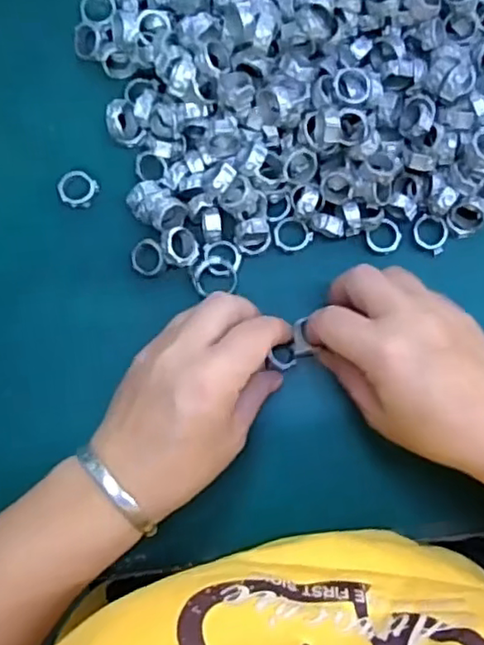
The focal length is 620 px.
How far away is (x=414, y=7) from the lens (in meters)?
0.346

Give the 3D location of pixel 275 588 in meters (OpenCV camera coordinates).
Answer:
(0.014, 0.109, 0.256)

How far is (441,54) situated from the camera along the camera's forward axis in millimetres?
349

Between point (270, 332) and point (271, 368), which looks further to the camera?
point (271, 368)

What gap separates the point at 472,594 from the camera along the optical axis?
261 mm

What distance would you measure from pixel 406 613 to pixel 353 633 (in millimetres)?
25

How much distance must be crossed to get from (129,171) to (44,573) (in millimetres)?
228

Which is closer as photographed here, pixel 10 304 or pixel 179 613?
pixel 179 613

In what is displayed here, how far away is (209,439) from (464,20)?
29.1 cm

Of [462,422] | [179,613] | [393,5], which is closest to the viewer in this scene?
[179,613]

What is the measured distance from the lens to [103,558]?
300mm

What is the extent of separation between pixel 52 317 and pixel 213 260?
10.6 centimetres

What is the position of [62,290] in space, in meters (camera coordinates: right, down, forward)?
(-0.108, -0.020, 0.392)

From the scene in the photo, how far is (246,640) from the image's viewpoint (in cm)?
23.0

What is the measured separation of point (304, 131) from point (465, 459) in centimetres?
20.1

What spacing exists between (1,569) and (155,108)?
0.255 meters

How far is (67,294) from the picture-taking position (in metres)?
0.392

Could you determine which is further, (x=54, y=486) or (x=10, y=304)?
(x=10, y=304)

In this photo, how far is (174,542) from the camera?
1.211 ft

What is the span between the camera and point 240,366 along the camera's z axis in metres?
0.307

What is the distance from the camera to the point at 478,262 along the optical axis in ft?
1.244

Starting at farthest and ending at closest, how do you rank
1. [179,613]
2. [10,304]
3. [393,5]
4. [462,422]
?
[10,304] → [393,5] → [462,422] → [179,613]

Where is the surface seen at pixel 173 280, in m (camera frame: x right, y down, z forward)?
(-0.041, -0.026, 0.382)
